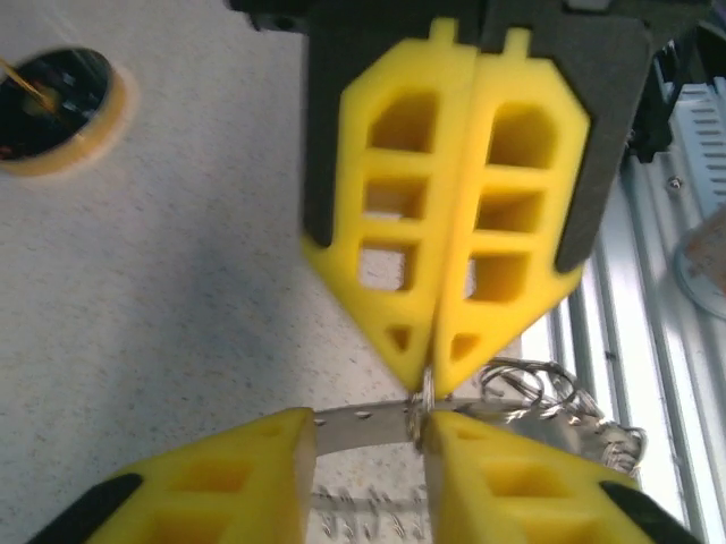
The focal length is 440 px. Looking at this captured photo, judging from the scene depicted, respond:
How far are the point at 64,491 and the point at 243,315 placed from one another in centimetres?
17.0

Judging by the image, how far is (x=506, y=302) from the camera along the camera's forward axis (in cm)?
8.0

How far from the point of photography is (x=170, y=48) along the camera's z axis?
1.570ft

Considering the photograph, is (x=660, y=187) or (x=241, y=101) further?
(x=241, y=101)

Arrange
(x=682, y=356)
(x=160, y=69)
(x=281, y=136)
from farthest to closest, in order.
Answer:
(x=160, y=69) → (x=281, y=136) → (x=682, y=356)

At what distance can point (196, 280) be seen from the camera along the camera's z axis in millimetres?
357

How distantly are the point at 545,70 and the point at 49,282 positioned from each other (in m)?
0.43

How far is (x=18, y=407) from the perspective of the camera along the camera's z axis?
33.4 centimetres

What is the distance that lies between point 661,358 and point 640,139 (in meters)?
0.17

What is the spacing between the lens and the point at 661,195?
329mm

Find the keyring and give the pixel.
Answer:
[422,422]

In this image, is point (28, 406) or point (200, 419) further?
point (28, 406)

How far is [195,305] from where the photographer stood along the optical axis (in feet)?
1.14

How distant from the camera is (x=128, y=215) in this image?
1.289 feet

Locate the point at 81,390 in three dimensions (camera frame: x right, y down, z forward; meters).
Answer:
(-0.214, 0.091, 0.333)

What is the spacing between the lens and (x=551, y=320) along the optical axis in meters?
0.31

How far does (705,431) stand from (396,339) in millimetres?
284

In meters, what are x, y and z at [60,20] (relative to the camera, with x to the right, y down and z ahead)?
(-0.364, -0.302, 0.527)
